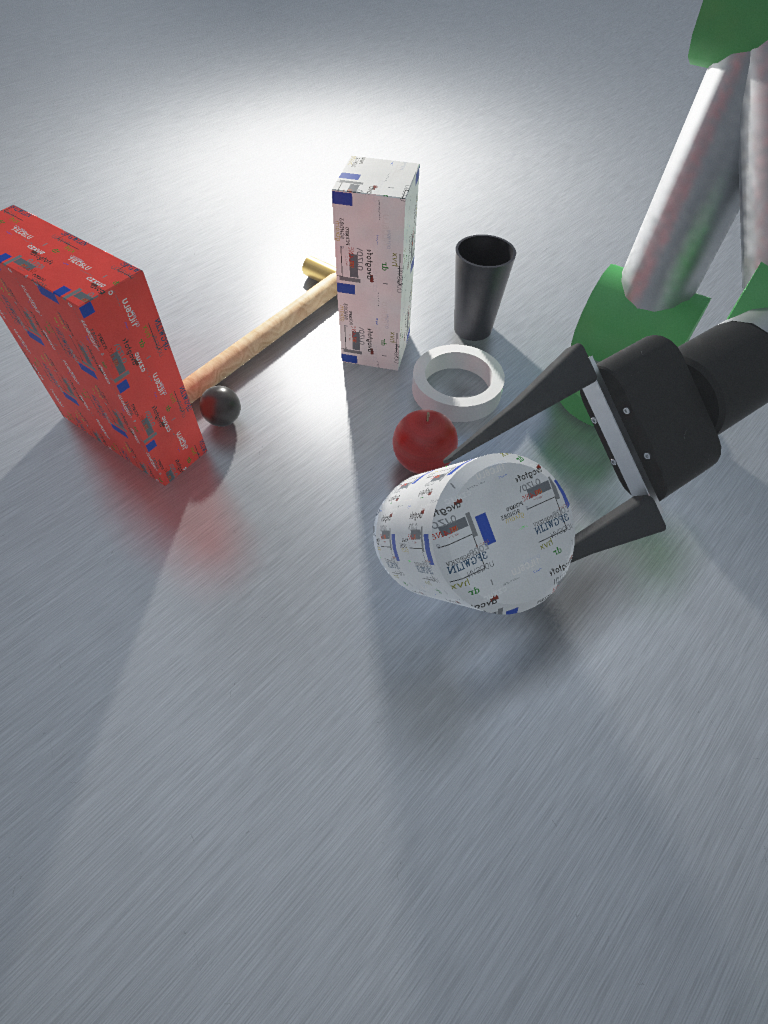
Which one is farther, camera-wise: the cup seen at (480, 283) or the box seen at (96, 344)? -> As for the cup seen at (480, 283) and the box seen at (96, 344), the farther away is the cup.
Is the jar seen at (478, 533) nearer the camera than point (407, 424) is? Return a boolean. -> true
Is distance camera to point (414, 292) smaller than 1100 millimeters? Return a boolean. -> true
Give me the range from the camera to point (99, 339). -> The camera sees point (99, 339) at a depth of 430 millimeters.
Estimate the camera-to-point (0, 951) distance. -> Point (0, 951) is at a depth of 358 millimeters.
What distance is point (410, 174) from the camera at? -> Along the camera's viewing axis, point (410, 174) is 541 millimeters out.
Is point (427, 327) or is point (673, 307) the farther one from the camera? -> Comparing how far point (427, 327) and point (673, 307) are from the camera, the farther is point (427, 327).
